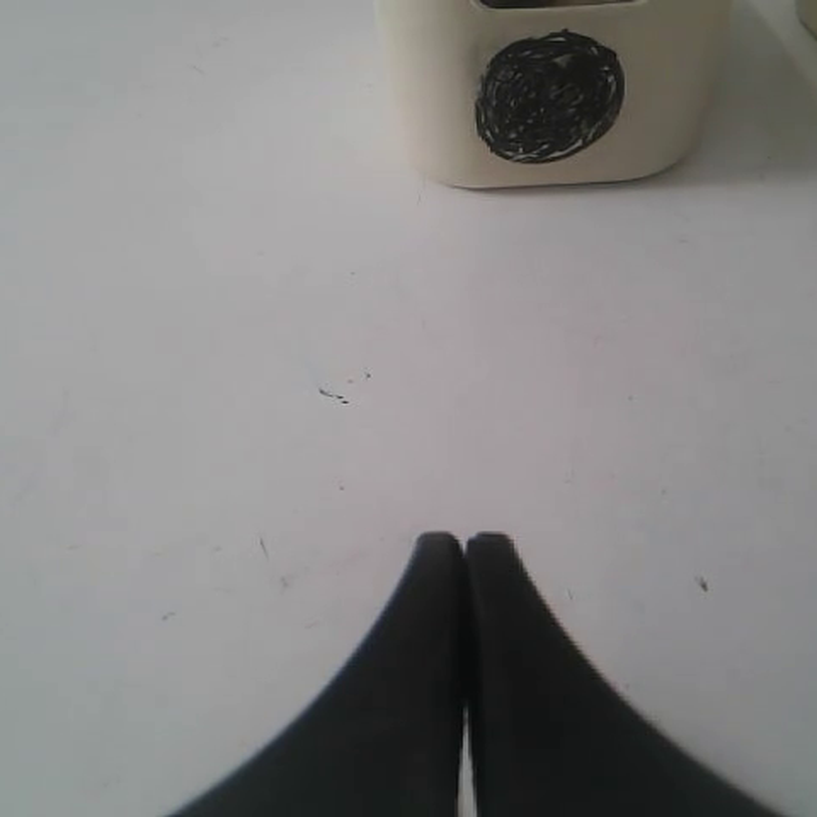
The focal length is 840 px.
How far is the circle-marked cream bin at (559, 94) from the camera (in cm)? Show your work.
Actual size ≈ 15.3 cm
Edge pixels: (394, 93), (710, 93)
Apparent size = 710 - 394 = 316 px
Distance from the camera = focal length · actual size / apparent size = 840 · 15.3 / 316 = 40.7 cm
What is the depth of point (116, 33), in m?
0.597
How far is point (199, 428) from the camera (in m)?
0.314
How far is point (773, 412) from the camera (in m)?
0.309
